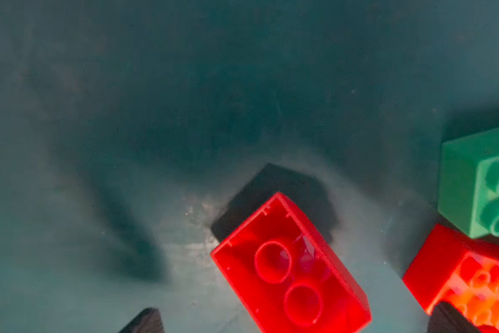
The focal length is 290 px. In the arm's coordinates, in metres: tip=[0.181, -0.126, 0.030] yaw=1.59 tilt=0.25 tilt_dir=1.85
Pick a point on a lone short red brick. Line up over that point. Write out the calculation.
Lone short red brick: at (291, 285)
Spot straight below the gripper: (289, 312)
Gap right in the picture ≈ 0.001 m
Gap up in the picture ≈ 0.008 m
Picture right, in the arm's axes = (cos(yaw), sin(yaw)) = (cos(1.59), sin(1.59)) = (-0.019, 1.000)
Picture up, in the arm's axes = (-sin(yaw), cos(yaw)) = (-1.000, -0.019)
Move = gap right × picture right + gap up × picture up = 0.001 × (-0.019, 1.000) + 0.008 × (-1.000, -0.019) = (-0.008, 0.001) m
Target = tip + move = (0.181, -0.126) + (-0.008, 0.001) = (0.173, -0.125) m
Length of the move = √((-0.008)² + 0.001²) = 0.008 m
Already lined up (within 0.02 m)? 0.008 < 0.02, so yes
